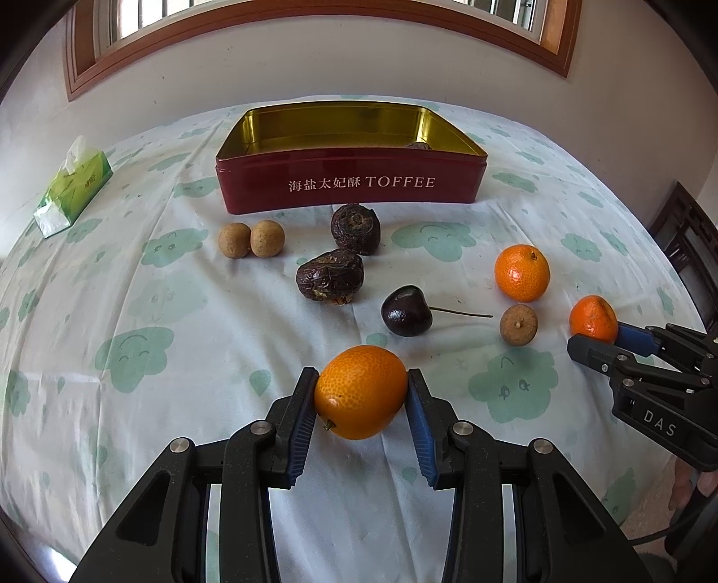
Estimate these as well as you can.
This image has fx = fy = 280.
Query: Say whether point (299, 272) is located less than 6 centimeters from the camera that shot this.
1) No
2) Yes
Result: 1) No
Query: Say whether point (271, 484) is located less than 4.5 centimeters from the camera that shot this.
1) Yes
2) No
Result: 2) No
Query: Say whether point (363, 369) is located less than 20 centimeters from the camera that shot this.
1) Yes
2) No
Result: 1) Yes
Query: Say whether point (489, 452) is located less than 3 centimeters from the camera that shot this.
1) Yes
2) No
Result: 2) No
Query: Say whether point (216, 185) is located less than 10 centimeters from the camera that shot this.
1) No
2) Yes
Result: 1) No
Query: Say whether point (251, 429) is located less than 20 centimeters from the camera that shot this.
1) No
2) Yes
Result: 2) Yes
